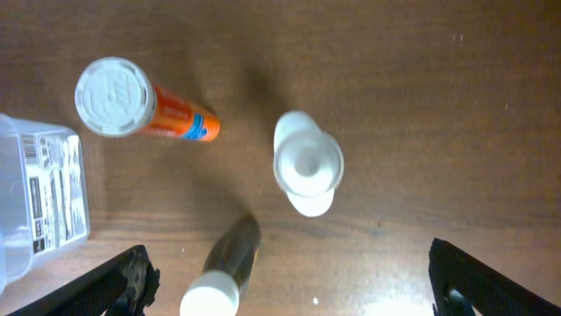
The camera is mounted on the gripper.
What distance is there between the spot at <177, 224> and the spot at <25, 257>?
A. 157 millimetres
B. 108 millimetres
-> B.
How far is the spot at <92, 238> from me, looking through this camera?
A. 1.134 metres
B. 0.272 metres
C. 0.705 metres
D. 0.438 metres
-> B.
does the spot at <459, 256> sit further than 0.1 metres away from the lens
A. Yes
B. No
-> B.
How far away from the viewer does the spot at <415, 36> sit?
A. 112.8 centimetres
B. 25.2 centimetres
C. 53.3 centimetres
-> B.
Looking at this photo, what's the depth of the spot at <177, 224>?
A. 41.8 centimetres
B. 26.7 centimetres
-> B.
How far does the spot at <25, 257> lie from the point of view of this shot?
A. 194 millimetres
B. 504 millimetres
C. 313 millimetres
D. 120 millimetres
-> A.
